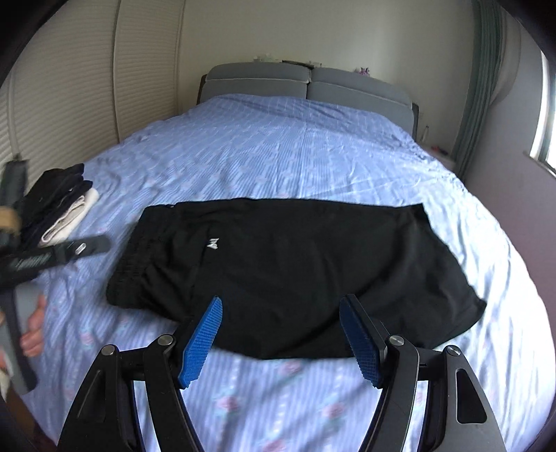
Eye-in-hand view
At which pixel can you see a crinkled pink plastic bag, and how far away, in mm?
no crinkled pink plastic bag visible

which one is more distant the spot at pixel (168, 126) or the spot at pixel (123, 332)
spot at pixel (168, 126)

How far into the scene is the bed at (278, 167), counting from the camera? Use mm. Just the number.
492

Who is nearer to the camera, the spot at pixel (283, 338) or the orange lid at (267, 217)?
not in this picture

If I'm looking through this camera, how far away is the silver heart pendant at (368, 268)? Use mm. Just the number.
silver heart pendant not found

What's the distance from my viewpoint to the spot at pixel (436, 299)? Use mm. Just the number.
236

